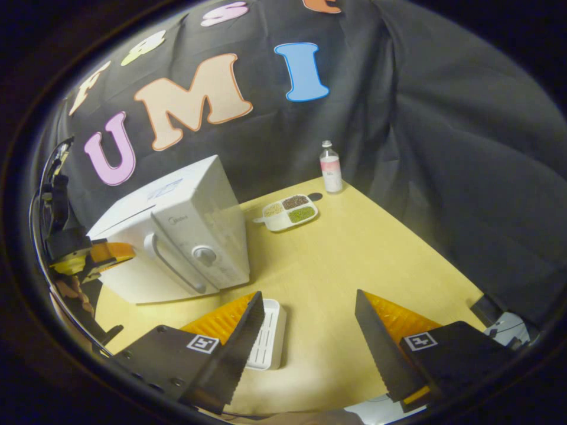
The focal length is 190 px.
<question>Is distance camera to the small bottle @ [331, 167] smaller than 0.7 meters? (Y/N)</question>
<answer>Y</answer>
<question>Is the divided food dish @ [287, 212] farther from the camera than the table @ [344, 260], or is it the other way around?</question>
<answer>divided food dish</answer>
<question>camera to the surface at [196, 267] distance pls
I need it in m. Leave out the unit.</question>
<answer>0.318</answer>
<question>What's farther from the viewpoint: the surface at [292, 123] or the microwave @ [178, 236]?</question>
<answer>surface at [292, 123]</answer>
